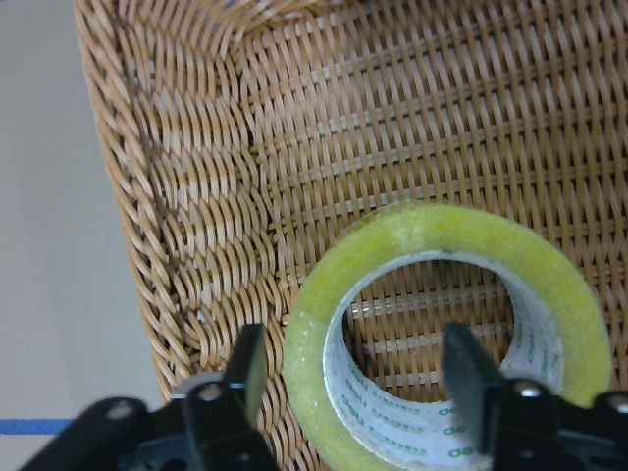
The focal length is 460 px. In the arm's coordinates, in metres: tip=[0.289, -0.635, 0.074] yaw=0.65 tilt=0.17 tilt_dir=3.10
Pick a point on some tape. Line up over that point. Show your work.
Tape: at (363, 429)
Spot straight below the gripper: (366, 301)
Error right in the picture ≈ 0.001 m
Error up in the picture ≈ -0.041 m
Picture right, in the arm's axes = (cos(yaw), sin(yaw)) = (cos(0.65), sin(0.65)) = (0.796, 0.605)
Picture up, in the arm's axes = (-sin(yaw), cos(yaw)) = (-0.605, 0.796)
Move = error right · picture right + error up · picture up = 0.001 · (0.796, 0.605) + (-0.041) · (-0.605, 0.796) = (0.026, -0.032) m
Target = tip + move = (0.289, -0.635) + (0.026, -0.032) = (0.315, -0.667) m
Length of the move = √(0.026² + (-0.032)²) = 0.041 m
Lined up before moving (within 0.02 m)? 0.041 ≥ 0.02, so no
